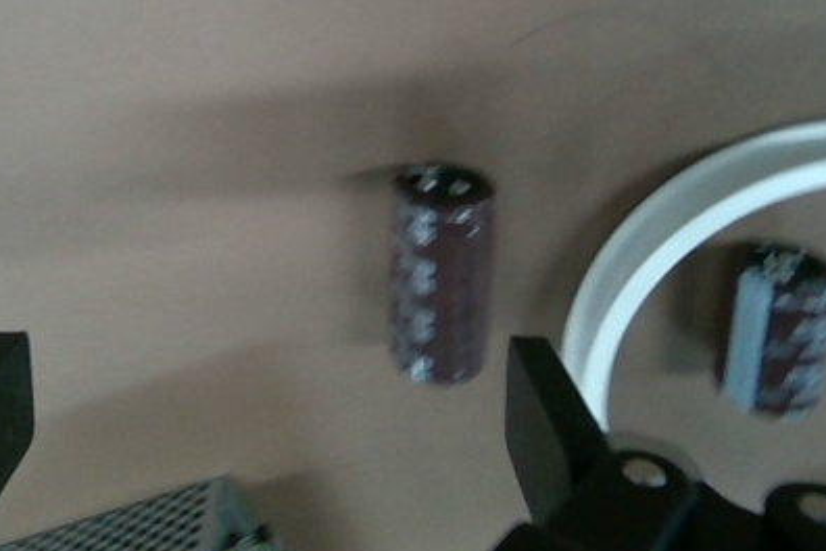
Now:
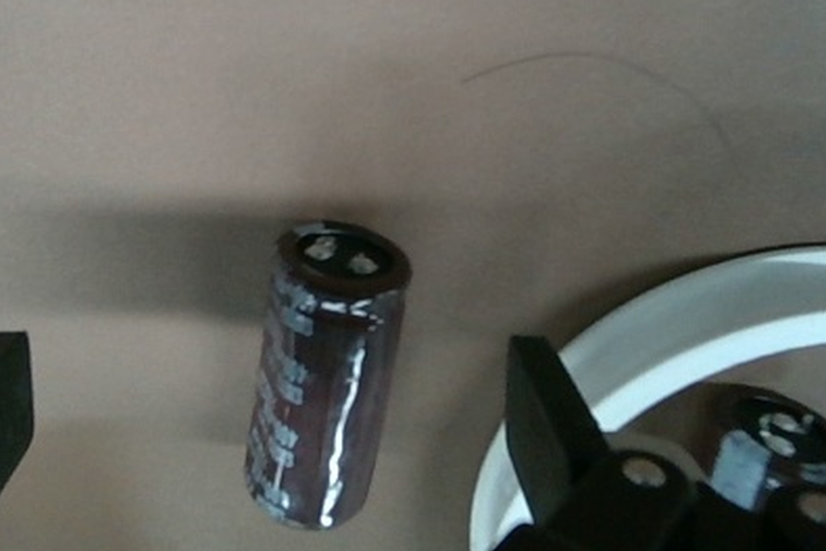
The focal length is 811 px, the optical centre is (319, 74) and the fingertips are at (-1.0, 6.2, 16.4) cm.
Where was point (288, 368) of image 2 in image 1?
[417, 268]
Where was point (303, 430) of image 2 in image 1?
[435, 312]
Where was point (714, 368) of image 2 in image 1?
[722, 221]
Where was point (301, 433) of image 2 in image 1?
[433, 314]
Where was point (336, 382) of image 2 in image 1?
[454, 275]
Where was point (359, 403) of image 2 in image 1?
[472, 288]
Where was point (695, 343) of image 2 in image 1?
[708, 206]
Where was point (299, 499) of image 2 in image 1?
[438, 361]
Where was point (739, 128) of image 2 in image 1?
[718, 48]
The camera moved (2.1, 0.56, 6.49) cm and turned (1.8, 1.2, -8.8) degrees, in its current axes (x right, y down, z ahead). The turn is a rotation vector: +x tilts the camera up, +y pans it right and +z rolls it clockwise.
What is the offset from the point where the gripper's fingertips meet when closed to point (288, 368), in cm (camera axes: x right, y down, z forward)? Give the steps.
In image 1: (417, 268)
Lens distortion: small
Corrected for the turn = (417, 268) rotated by (-1.8, -1.2, 8.8) degrees = (368, 306)
Disparity in x = 368 - 288 = 80 px
Pixels from centre = 368 - 319 = 49 px
Depth = (focal length · move right - pixels from centre · move ahead) / disparity = (811 · 2.1 - 49 · 6.49) / 80 = (1703.1 - 318.01) / 80 = 1385.09 / 80 = 17.3 cm
Right of the camera = (x - centre x) · depth / focal length = (288 - 319) · 17.3 / 811 = -0.7 cm
Down from the camera = (y - centre y) · depth / focal length = (368 - 74) · 17.3 / 811 = 6.3 cm
From the fingertips = (right, down, depth) - fingertips = (-0.7, 6.3, 17.3) - (-1.0, 6.2, 16.4) = (0.3, 0.1, 0.9) cm
Between the fingers? maybe
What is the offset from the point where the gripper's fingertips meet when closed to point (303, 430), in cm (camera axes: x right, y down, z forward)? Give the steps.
In image 1: (435, 312)
Lens distortion: small
Corrected for the turn = (435, 312) rotated by (-1.8, -1.2, 8.8) degrees = (379, 353)
Disparity in y = 353 - 430 = -77 px
Pixels from centre = 353 - 74 = 279 px
Depth = (focal length · move down - pixels from centre · move ahead) / disparity = (811 · 0.56 - 279 · 6.49) / (-77) = (454.16 - 1810.71) / (-77) = -1356.55 / (-77) = 17.6 cm
Right of the camera = (x - centre x) · depth / focal length = (303 - 319) · 17.6 / 811 = -0.3 cm
Down from the camera = (y - centre y) · depth / focal length = (430 - 74) · 17.6 / 811 = 7.7 cm
From the fingertips = (right, down, depth) - fingertips = (-0.3, 7.7, 17.6) - (-1.0, 6.2, 16.4) = (0.7, 1.5, 1.2) cm
Between the fingers? maybe
